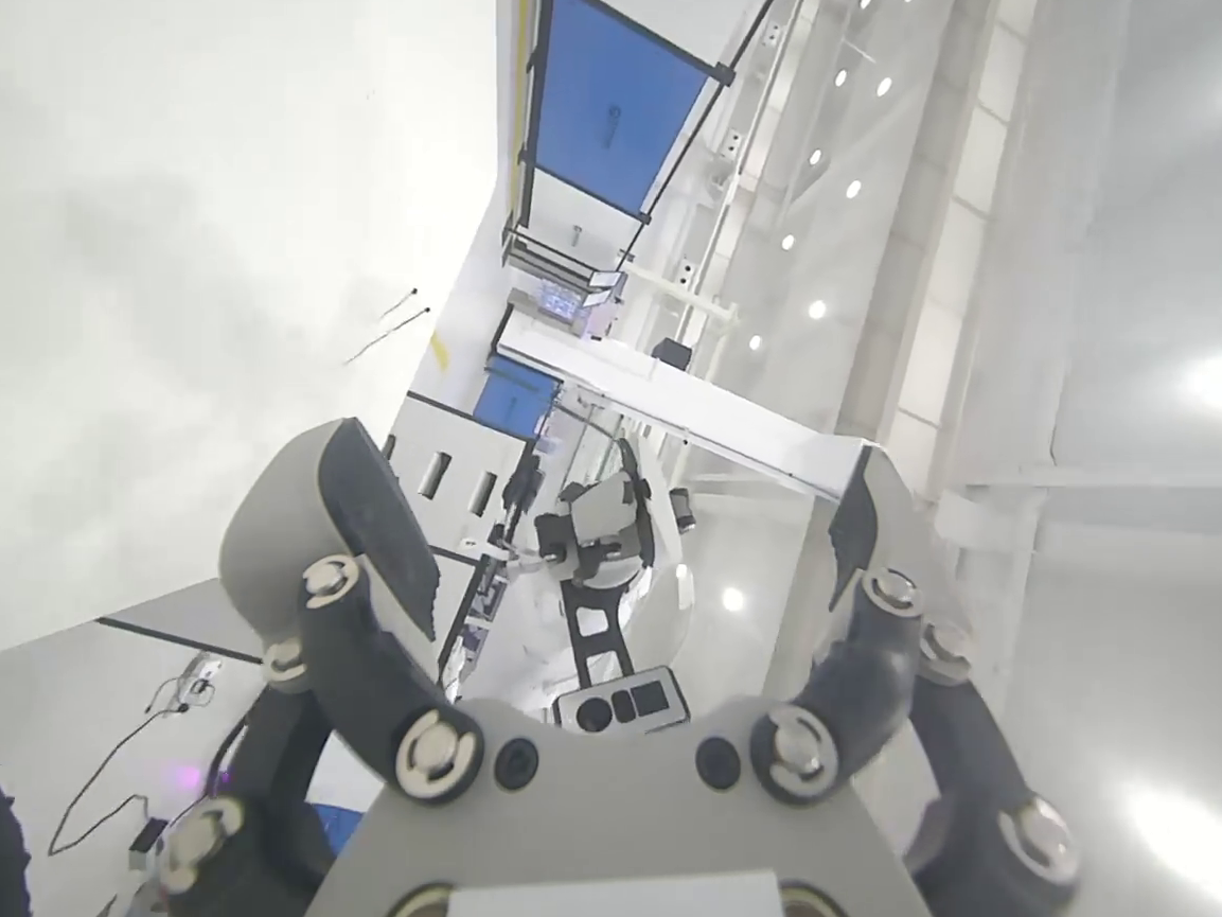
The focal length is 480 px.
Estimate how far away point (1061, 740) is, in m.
2.434
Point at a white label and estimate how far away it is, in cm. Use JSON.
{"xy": [716, 911], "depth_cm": 4.6}
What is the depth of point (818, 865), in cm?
5.1
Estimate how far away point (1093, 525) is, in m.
2.597
